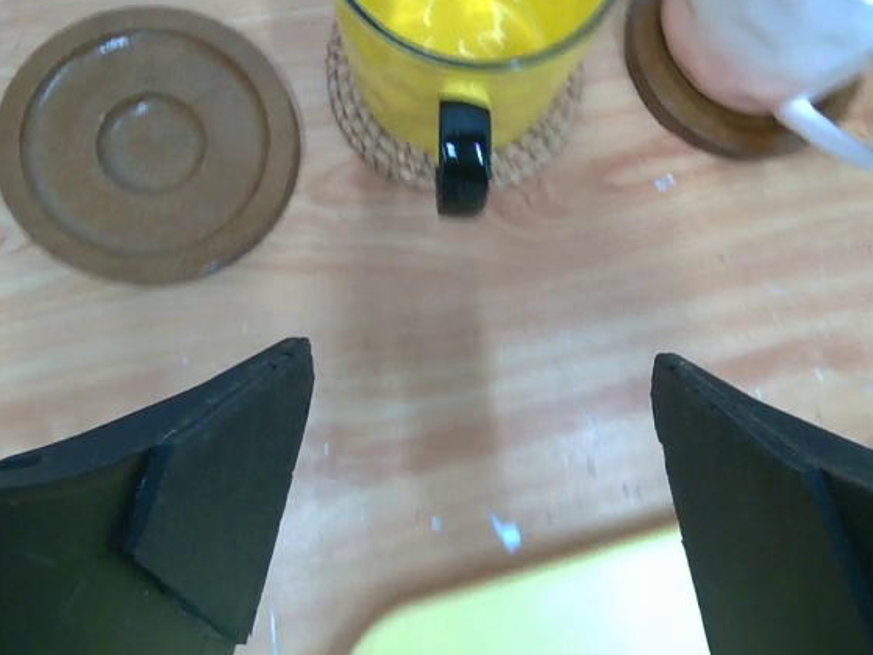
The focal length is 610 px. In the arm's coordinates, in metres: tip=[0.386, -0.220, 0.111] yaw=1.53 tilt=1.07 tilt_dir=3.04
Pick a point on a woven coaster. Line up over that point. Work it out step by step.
Woven coaster: at (402, 161)
Spot straight below the gripper: (455, 377)
Offset right in the picture ≈ -0.024 m
Offset up in the picture ≈ 0.085 m
Picture right, in the arm's axes = (cos(yaw), sin(yaw)) = (cos(1.53), sin(1.53)) = (0.041, 0.999)
Picture up, in the arm's axes = (-sin(yaw), cos(yaw)) = (-0.999, 0.041)
Move = offset right × picture right + offset up × picture up = -0.024 × (0.041, 0.999) + 0.085 × (-0.999, 0.041) = (-0.086, -0.020) m
Goal = tip + move = (0.386, -0.220) + (-0.086, -0.020) = (0.300, -0.240) m
Length of the move = √((-0.086)² + (-0.020)²) = 0.088 m
Lined up before moving (within 0.02 m)? 0.088 ≥ 0.02, so no
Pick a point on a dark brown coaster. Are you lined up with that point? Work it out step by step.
Dark brown coaster: at (149, 130)
Spot straight below the gripper: (455, 377)
Offset right in the picture ≈ -0.123 m
Offset up in the picture ≈ 0.091 m
Picture right, in the arm's axes = (cos(yaw), sin(yaw)) = (cos(1.53), sin(1.53)) = (0.041, 0.999)
Picture up, in the arm's axes = (-sin(yaw), cos(yaw)) = (-0.999, 0.041)
Move = offset right × picture right + offset up × picture up = -0.123 × (0.041, 0.999) + 0.091 × (-0.999, 0.041) = (-0.096, -0.119) m
Goal = tip + move = (0.386, -0.220) + (-0.096, -0.119) = (0.290, -0.339) m
Length of the move = √((-0.096)² + (-0.119)²) = 0.153 m
Lined up (within 0.02 m)? 0.153 ≥ 0.02, so no
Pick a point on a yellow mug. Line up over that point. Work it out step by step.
Yellow mug: at (470, 7)
Spot straight below the gripper: (455, 377)
Offset right in the picture ≈ 0.001 m
Offset up in the picture ≈ 0.149 m
Picture right, in the arm's axes = (cos(yaw), sin(yaw)) = (cos(1.53), sin(1.53)) = (0.041, 0.999)
Picture up, in the arm's axes = (-sin(yaw), cos(yaw)) = (-0.999, 0.041)
Move = offset right × picture right + offset up × picture up = 0.001 × (0.041, 0.999) + 0.149 × (-0.999, 0.041) = (-0.149, 0.007) m
Goal = tip + move = (0.386, -0.220) + (-0.149, 0.007) = (0.237, -0.213) m
Length of the move = √((-0.149)² + 0.007²) = 0.149 m
Lined up before moving (within 0.02 m)? 0.149 ≥ 0.02, so no
